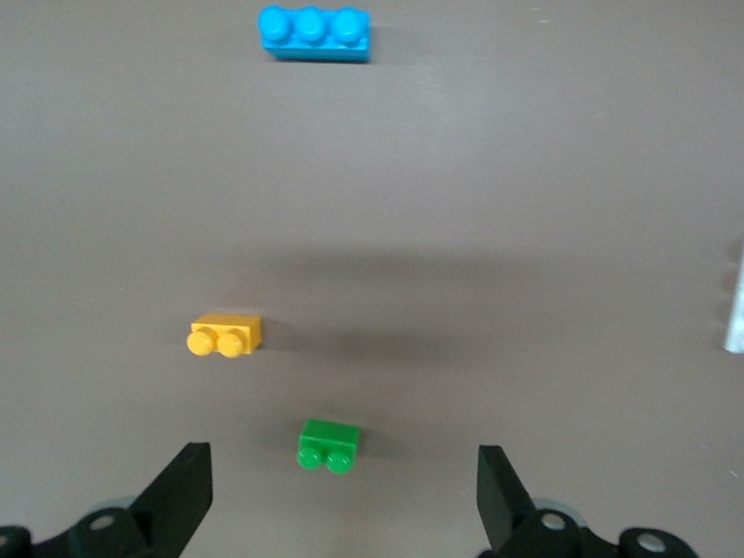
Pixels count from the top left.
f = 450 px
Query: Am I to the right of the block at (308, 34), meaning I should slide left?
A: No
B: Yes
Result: B: Yes
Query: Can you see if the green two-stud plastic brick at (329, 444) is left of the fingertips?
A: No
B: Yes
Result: B: Yes
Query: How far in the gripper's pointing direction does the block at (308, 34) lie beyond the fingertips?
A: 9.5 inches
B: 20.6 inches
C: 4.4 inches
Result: A: 9.5 inches
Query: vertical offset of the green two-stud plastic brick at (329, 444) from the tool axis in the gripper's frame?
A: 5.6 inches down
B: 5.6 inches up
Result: A: 5.6 inches down
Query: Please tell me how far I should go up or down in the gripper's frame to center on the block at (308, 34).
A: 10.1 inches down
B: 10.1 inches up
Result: B: 10.1 inches up
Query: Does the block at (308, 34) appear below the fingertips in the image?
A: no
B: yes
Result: A: no
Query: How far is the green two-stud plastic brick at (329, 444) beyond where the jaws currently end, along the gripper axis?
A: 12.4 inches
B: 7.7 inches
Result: A: 12.4 inches
